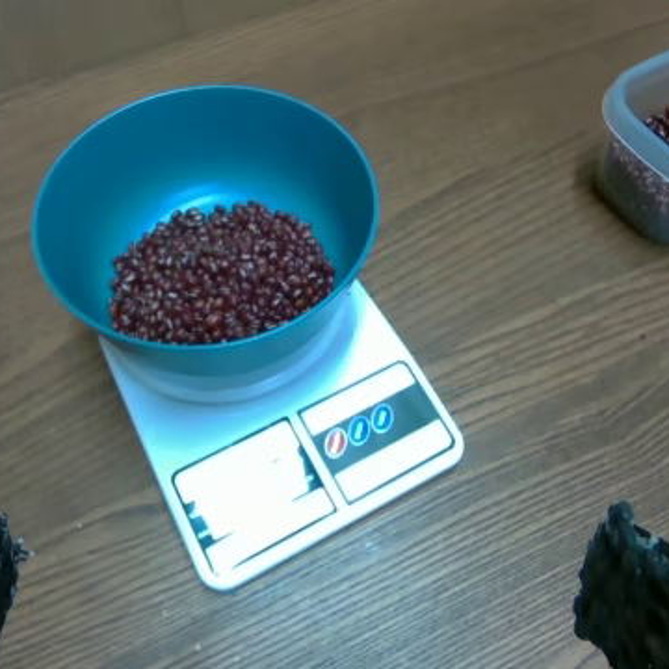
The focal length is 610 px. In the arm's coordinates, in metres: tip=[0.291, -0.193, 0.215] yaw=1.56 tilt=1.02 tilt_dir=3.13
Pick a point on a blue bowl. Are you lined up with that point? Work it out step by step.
Blue bowl: at (205, 147)
Going straight down, the gripper lands at: (303, 660)
Offset right in the image ≈ -0.062 m
Offset up in the image ≈ 0.262 m
Image right, in the arm's axes = (cos(yaw), sin(yaw)) = (cos(1.56), sin(1.56)) = (0.011, 1.000)
Image up, in the arm's axes = (-sin(yaw), cos(yaw)) = (-1.000, 0.011)
Move = offset right × image right + offset up × image up = -0.062 × (0.011, 1.000) + 0.262 × (-1.000, 0.011) = (-0.263, -0.059) m
Target = tip + move = (0.291, -0.193) + (-0.263, -0.059) = (0.028, -0.252) m
Distance to move = √((-0.263)² + (-0.059)²) = 0.270 m
Lined up (within 0.02 m)? 0.270 ≥ 0.02, so no
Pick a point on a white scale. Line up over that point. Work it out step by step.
White scale: at (288, 446)
Going straight down, the gripper lands at: (303, 660)
Offset right in the image ≈ -0.009 m
Offset up in the image ≈ 0.098 m
Image right, in the arm's axes = (cos(yaw), sin(yaw)) = (cos(1.56), sin(1.56)) = (0.011, 1.000)
Image up, in the arm's axes = (-sin(yaw), cos(yaw)) = (-1.000, 0.011)
Move = offset right × image right + offset up × image up = -0.009 × (0.011, 1.000) + 0.098 × (-1.000, 0.011) = (-0.098, -0.008) m
Target = tip + move = (0.291, -0.193) + (-0.098, -0.008) = (0.193, -0.201) m
Distance to move = √((-0.098)² + (-0.008)²) = 0.098 m
Already lined up (within 0.02 m)? 0.098 ≥ 0.02, so no
